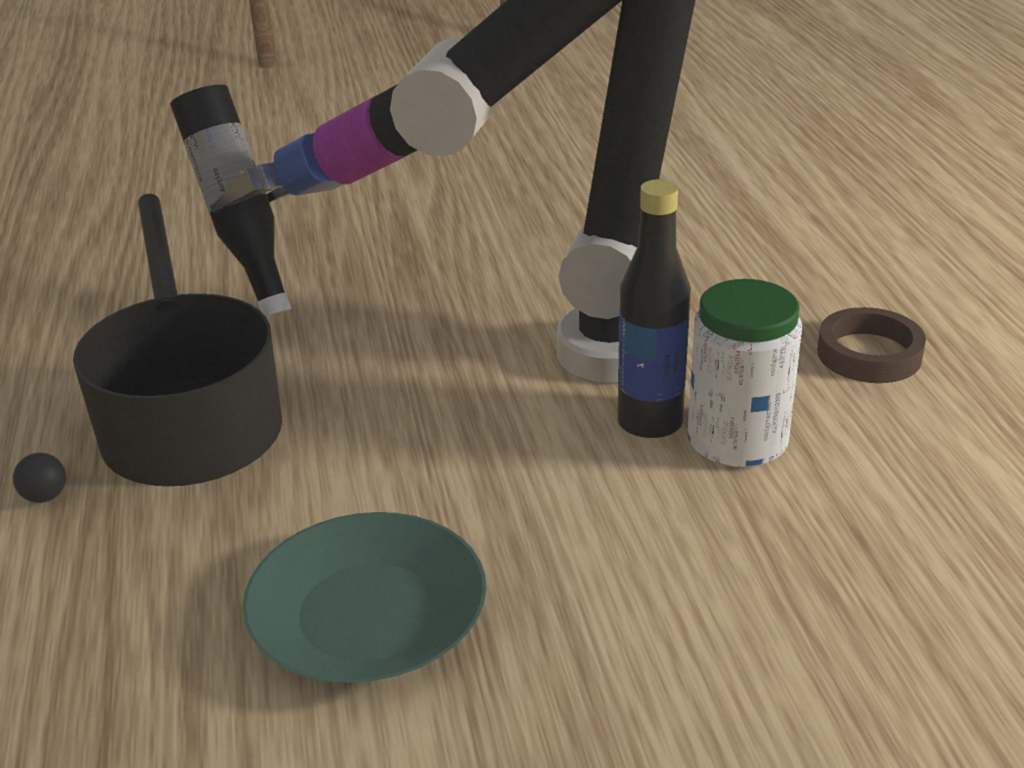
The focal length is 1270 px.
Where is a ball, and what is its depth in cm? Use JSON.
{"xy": [39, 477], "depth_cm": 105.8}
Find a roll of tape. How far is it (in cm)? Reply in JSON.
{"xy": [868, 363], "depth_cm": 118.4}
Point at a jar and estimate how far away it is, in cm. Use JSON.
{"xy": [743, 372], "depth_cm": 103.4}
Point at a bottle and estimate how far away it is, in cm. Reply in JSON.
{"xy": [217, 173], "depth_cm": 124.7}
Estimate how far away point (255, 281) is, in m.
1.268
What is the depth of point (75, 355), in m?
1.099
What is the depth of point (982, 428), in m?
1.132
